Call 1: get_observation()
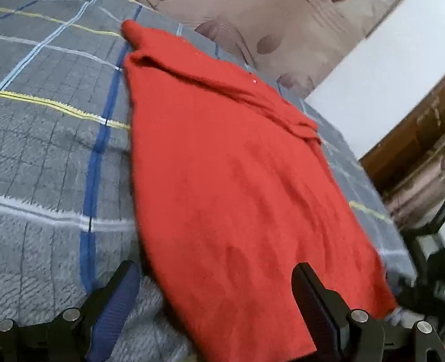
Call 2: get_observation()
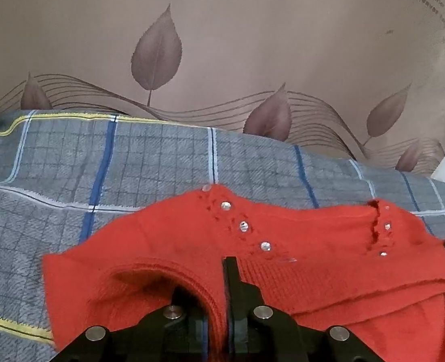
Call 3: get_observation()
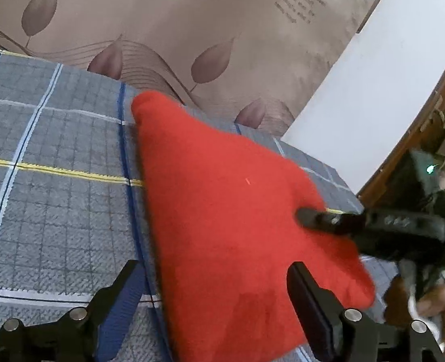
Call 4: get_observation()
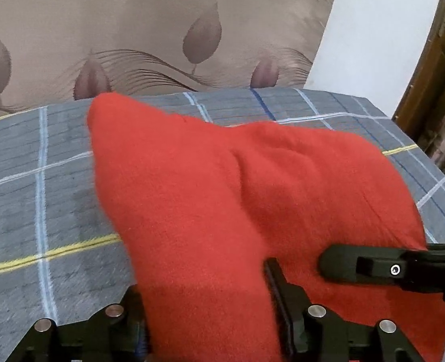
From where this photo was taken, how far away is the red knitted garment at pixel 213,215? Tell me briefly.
That's 9.7 cm.
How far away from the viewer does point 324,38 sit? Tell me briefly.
About 38.5 cm from the camera.
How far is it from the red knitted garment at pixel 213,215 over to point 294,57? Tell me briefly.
It's about 40.1 cm.
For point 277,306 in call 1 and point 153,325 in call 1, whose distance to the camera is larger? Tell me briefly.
Point 277,306 in call 1 is the farther one.
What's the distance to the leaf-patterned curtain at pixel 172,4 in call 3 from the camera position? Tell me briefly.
27.9 cm from the camera.
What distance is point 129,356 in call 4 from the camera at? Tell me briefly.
It's roughly 5.8 cm from the lens.
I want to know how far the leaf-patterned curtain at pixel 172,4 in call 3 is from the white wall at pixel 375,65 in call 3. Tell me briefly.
I'd say 48.3 cm.
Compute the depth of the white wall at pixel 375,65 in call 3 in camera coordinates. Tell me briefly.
Depth: 47.5 cm.
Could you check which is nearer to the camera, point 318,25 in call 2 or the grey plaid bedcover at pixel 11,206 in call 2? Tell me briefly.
The grey plaid bedcover at pixel 11,206 in call 2.
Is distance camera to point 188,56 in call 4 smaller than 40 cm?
yes
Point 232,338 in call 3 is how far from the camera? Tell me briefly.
Around 12.0 cm.
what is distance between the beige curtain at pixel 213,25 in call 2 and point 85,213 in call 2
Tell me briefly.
Straight line: 20.9 cm.
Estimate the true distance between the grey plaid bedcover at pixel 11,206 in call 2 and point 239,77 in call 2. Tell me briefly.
25.1 cm or so.
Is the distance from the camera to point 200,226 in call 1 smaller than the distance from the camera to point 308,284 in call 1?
no
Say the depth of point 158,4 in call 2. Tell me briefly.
18.9 cm from the camera.
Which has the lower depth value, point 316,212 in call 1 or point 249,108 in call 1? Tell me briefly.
Point 316,212 in call 1 is nearer the lens.
